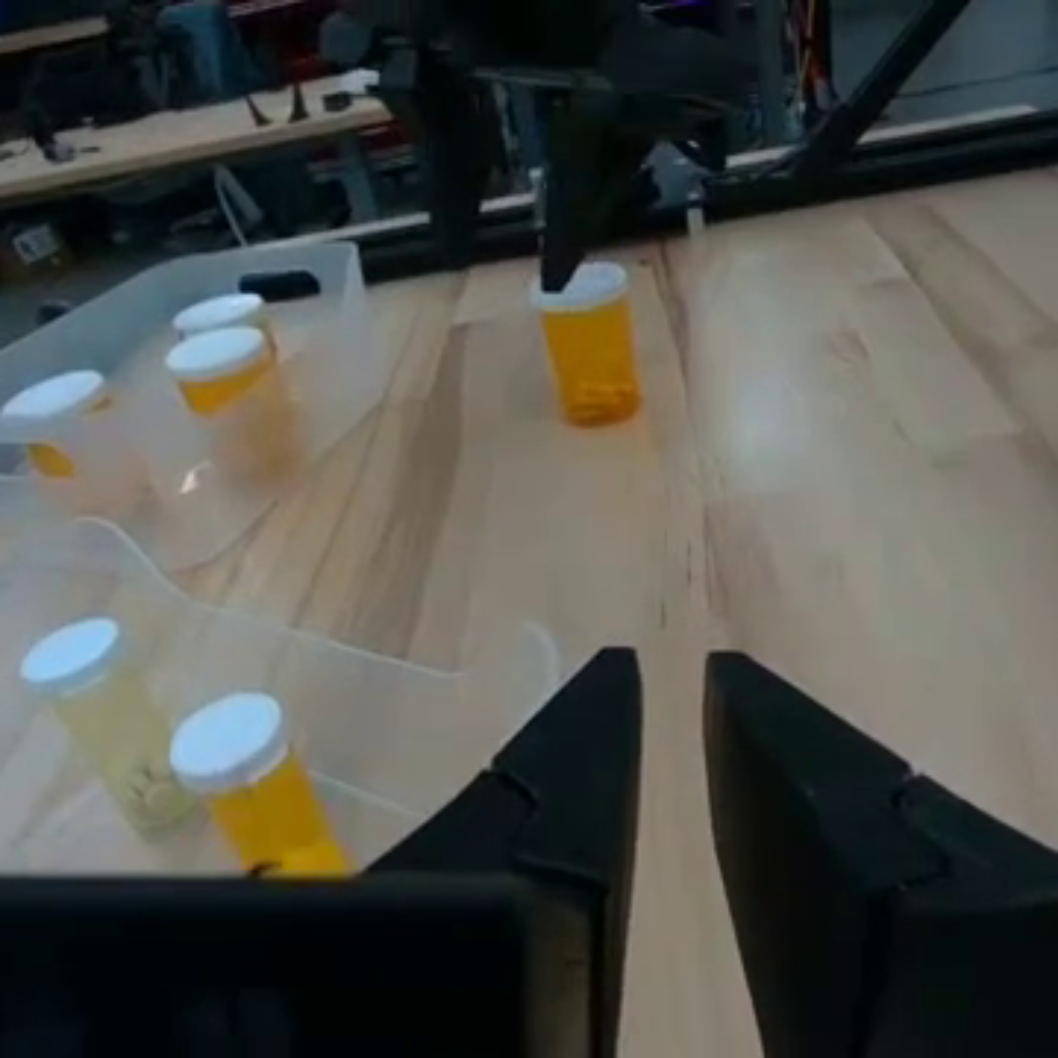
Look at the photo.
> In this image, is the white cap located at [230, 736] narrower than 1.3 centimetres? Answer yes or no.
No.
> Work out how far the white cap located at [230, 736] is from the camera's viewpoint. Measure in cm. Leave out the unit.
22.1
